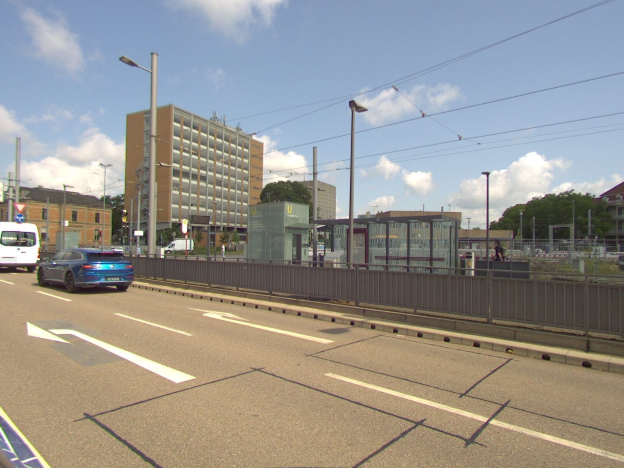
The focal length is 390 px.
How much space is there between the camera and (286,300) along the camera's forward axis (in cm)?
1007

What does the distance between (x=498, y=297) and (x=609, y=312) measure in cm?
154

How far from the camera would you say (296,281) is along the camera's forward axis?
10.0 metres

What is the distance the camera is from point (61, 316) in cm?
841

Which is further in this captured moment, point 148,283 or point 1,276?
point 1,276

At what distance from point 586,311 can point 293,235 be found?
20.0 metres

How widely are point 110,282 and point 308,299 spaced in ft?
17.6

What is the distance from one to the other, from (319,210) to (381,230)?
6.76 metres

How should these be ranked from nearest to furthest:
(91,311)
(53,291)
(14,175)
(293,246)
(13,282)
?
(91,311)
(53,291)
(13,282)
(293,246)
(14,175)

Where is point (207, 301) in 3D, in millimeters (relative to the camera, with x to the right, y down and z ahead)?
(-3100, 1947, 11532)

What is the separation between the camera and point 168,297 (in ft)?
40.3

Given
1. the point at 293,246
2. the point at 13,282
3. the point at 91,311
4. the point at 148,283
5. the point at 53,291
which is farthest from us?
the point at 293,246

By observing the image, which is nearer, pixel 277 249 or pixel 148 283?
pixel 148 283

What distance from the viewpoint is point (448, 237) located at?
60.6 feet

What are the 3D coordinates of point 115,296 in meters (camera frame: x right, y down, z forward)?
(-6.14, 1.91, 12.06)

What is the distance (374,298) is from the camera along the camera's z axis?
8.51m

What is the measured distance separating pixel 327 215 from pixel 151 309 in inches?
714

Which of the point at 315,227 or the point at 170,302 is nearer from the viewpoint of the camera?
the point at 170,302

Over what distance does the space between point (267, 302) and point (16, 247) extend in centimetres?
1475

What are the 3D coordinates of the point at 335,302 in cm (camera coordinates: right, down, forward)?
(58, 164, 965)

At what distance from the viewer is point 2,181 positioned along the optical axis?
28.6 m

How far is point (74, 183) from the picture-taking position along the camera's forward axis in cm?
2077

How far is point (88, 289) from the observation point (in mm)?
11207
